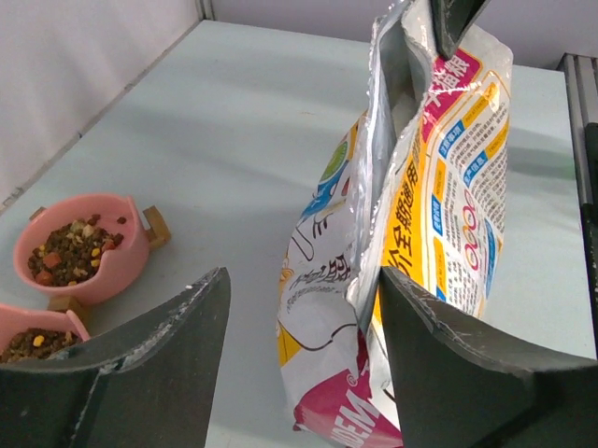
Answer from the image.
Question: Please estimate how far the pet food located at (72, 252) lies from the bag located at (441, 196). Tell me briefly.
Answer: ~38.3 centimeters

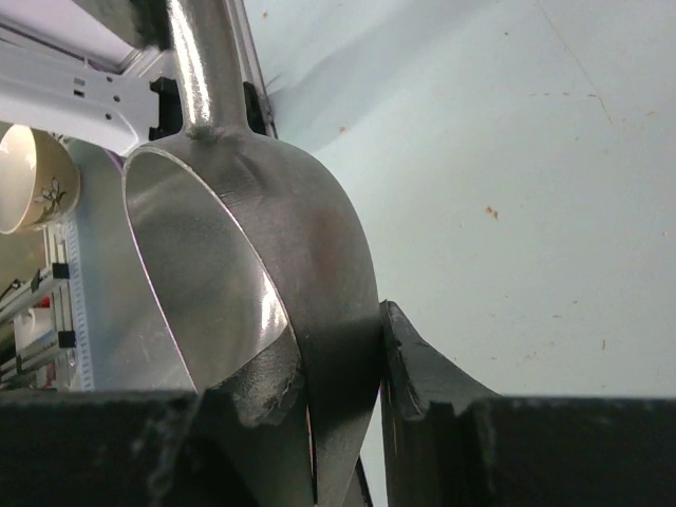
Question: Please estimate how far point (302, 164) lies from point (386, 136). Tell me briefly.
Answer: ~36.9 centimeters

